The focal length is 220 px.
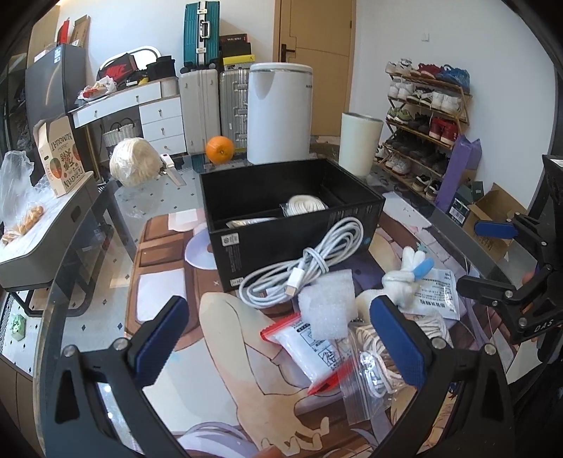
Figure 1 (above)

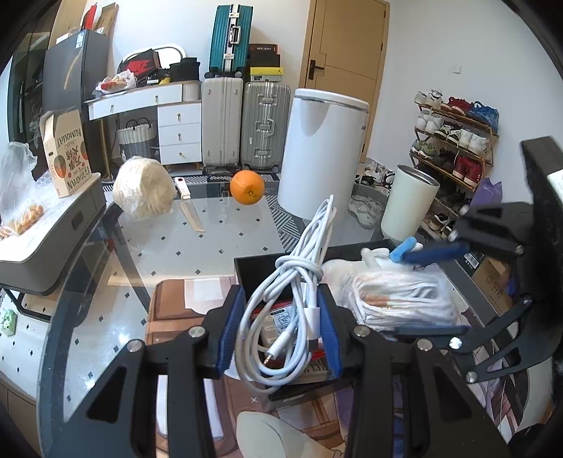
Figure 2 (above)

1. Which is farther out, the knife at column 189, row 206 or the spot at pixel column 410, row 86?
The spot at pixel column 410, row 86.
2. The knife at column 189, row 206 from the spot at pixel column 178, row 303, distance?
21.5 cm.
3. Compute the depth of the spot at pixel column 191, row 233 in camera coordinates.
31.7 cm.
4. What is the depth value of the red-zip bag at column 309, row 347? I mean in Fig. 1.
13.7 cm.
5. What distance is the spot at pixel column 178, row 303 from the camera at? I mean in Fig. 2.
21.3 cm.
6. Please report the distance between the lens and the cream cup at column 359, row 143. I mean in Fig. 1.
36.4 cm.
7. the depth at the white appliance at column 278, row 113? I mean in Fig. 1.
37.5 cm.
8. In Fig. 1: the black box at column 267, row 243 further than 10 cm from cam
Yes.
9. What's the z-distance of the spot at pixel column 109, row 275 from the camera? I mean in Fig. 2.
22.4 cm.
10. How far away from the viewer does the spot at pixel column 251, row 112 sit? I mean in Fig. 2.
140.1 cm.
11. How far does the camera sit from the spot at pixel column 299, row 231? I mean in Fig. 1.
18.5 cm.
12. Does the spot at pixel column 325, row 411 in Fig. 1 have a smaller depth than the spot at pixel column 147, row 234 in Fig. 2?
Yes.
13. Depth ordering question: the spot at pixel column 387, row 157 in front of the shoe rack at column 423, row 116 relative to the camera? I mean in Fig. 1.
No.
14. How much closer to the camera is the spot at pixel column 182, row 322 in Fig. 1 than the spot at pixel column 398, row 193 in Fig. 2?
22.4 cm.
